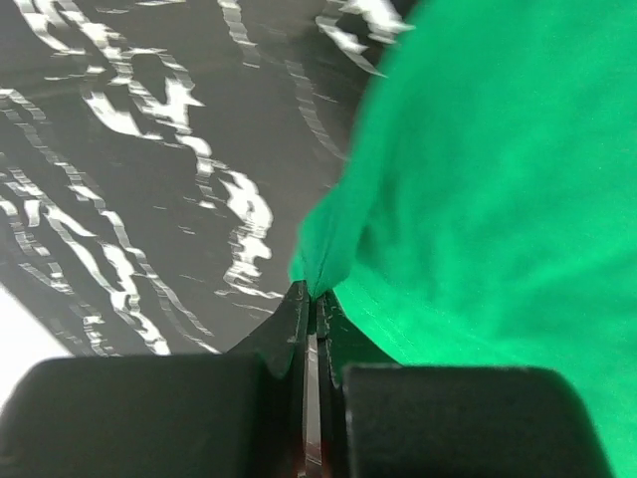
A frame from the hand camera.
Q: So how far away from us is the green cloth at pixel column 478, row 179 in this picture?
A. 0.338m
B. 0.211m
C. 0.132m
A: C
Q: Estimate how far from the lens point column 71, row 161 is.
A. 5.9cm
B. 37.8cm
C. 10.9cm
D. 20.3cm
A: D
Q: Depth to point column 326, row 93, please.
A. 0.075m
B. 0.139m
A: B
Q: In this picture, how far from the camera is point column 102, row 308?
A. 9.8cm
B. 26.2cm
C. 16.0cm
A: B
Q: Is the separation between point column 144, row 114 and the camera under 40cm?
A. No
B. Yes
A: B
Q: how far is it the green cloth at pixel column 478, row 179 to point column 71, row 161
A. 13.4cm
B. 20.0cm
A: B
